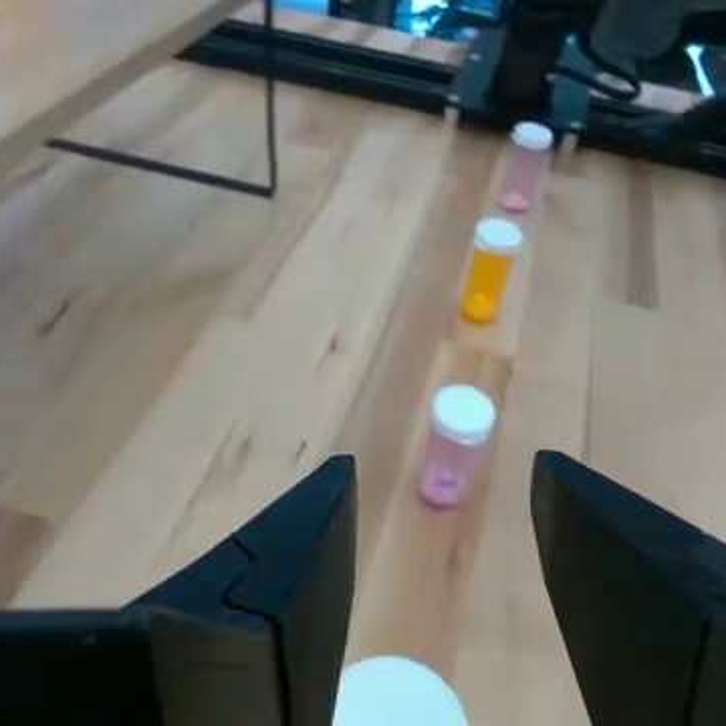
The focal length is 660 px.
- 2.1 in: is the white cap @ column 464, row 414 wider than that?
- no
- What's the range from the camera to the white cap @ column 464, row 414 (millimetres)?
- Looks like 270 mm.
